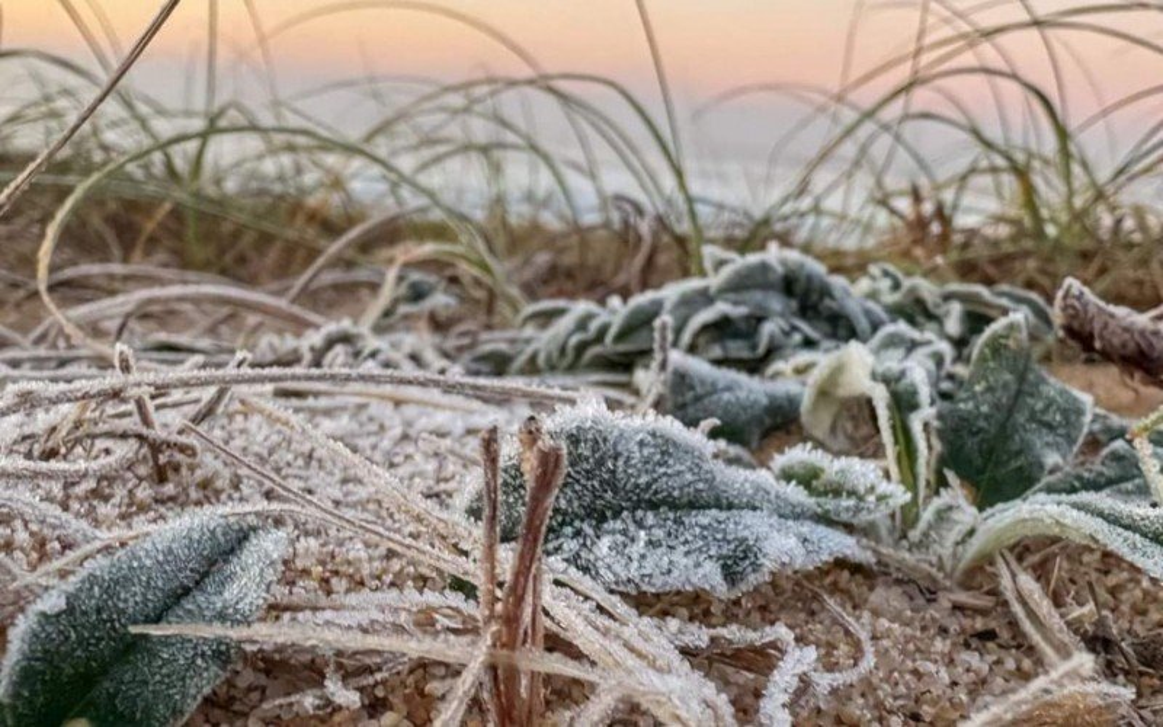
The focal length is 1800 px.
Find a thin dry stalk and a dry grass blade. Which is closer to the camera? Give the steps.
Thin dry stalk: at (329, 511), depth ≈ 26.3 cm
Dry grass blade: at (374, 646), depth ≈ 22.3 cm
Depths: 22.3 < 26.3
Answer: dry grass blade
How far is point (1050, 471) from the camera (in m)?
0.331
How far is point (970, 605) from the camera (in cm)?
29.4
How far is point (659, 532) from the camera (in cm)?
27.2
